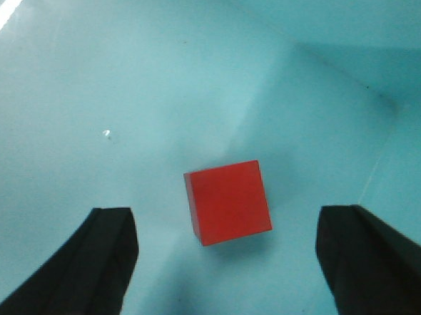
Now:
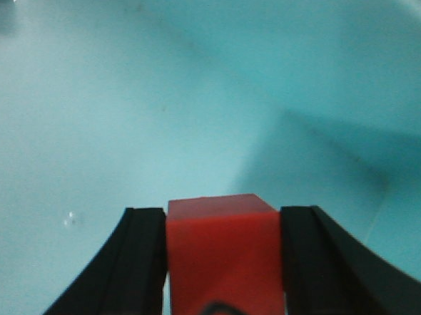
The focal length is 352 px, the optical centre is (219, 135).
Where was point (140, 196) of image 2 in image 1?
[162, 121]
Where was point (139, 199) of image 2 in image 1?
[161, 124]
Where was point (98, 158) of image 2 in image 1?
[124, 87]
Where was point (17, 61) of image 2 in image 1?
out of view
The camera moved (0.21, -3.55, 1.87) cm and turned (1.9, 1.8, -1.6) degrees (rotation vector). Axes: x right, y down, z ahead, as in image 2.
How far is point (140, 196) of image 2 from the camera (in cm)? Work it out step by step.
Same point in image 1: (162, 121)
Lens distortion: small
Corrected for the turn = (162, 121) rotated by (-1.9, -1.8, 1.6) degrees = (151, 131)
Disparity in y = 131 − 196 = -65 px
Pixels from centre = 131 − 135 = -4 px
Depth = (focal length × move down − pixels from centre × move ahead) ÷ disparity = (352 × (-3.55) − (-4) × 1.87) ÷ (-65) = (-1249.6 − (-7.48)) ÷ (-65) = -1242.12 ÷ (-65) = 19.1 cm
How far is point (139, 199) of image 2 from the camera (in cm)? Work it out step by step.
Same point in image 1: (161, 124)
Lens distortion: small
Corrected for the turn = (161, 124) rotated by (-1.9, -1.8, 1.6) degrees = (150, 134)
Disparity in y = 134 − 199 = -65 px
Pixels from centre = 134 − 135 = -1 px
Depth = (focal length × move down − pixels from centre × move ahead) ÷ disparity = (352 × (-3.55) − (-1) × 1.87) ÷ (-65) = (-1249.6 − (-1.87)) ÷ (-65) = -1247.73 ÷ (-65) = 19.2 cm
